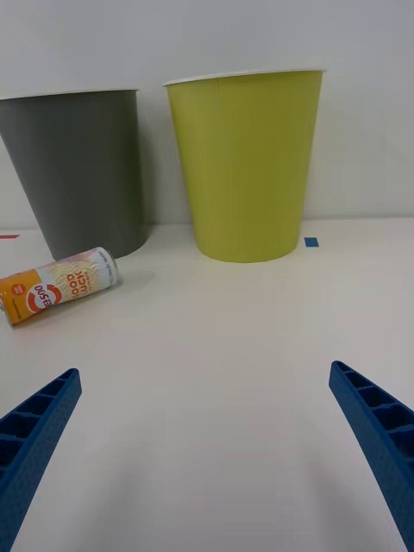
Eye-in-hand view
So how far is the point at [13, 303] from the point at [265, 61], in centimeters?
47
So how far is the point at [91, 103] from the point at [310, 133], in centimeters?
27
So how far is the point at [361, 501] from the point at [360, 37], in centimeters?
55
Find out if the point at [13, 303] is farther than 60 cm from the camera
no
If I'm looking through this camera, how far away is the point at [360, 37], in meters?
0.47
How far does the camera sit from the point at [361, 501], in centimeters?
19
